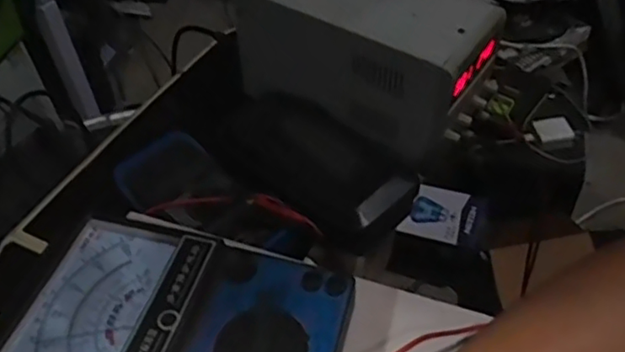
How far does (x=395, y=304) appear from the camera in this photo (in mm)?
363

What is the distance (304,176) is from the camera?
611 mm

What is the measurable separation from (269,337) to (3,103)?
0.778 metres

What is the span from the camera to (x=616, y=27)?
1067 mm

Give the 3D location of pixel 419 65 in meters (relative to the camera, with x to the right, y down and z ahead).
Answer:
(0.099, -0.103, 0.571)

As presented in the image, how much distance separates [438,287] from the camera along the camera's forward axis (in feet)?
2.993

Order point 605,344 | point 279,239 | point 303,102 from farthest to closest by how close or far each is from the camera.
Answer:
point 303,102, point 279,239, point 605,344

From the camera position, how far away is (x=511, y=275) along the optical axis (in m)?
0.820

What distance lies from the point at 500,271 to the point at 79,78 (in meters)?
0.779

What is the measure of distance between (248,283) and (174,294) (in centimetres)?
3.9

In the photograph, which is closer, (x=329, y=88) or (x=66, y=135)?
(x=329, y=88)

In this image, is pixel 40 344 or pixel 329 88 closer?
pixel 40 344

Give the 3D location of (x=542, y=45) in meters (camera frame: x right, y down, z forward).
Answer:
(0.380, -0.217, 1.020)

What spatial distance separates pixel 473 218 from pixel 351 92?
0.334m

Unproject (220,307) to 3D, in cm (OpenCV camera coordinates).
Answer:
(-4.8, 6.9, 32.1)

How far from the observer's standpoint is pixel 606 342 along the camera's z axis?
0.804 ft

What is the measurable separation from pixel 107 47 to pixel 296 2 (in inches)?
34.25

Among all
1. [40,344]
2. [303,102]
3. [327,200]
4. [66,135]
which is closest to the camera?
[40,344]

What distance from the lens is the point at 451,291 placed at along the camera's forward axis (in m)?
0.904

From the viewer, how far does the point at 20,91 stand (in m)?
1.013

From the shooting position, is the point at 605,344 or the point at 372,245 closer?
the point at 605,344

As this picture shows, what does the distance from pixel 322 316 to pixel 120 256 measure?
0.121m

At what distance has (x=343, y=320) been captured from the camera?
31.5cm
